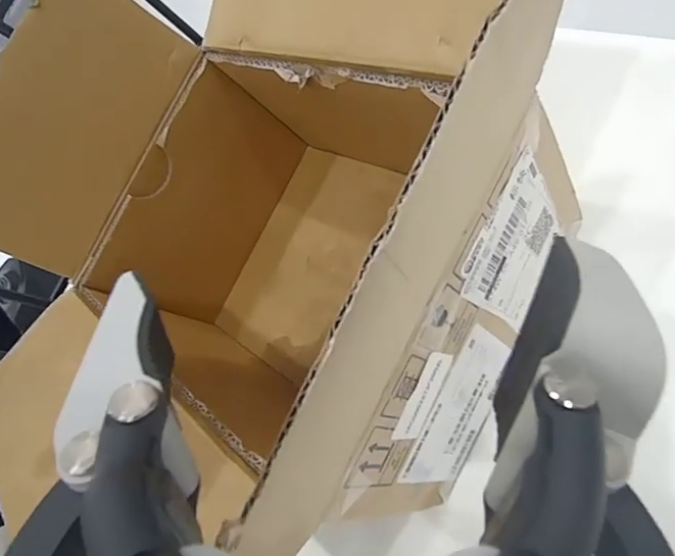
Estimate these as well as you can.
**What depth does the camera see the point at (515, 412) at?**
9.0 centimetres

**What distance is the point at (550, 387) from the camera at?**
8.1 centimetres

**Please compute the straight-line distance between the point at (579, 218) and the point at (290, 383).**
27.8 centimetres

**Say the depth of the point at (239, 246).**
50.7 centimetres

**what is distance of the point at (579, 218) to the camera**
34.2 centimetres

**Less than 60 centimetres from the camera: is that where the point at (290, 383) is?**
yes

